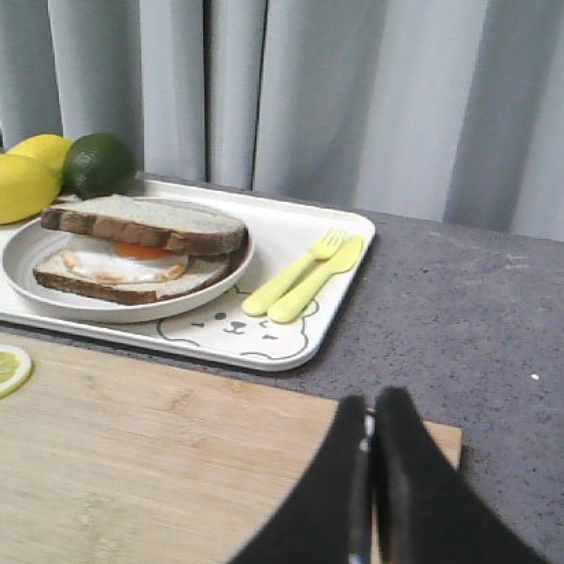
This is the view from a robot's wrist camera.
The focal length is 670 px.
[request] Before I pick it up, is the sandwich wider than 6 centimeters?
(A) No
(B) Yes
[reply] B
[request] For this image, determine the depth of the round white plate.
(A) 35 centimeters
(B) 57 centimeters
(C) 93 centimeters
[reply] B
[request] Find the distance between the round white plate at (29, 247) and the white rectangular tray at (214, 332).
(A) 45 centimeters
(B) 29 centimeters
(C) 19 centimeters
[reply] C
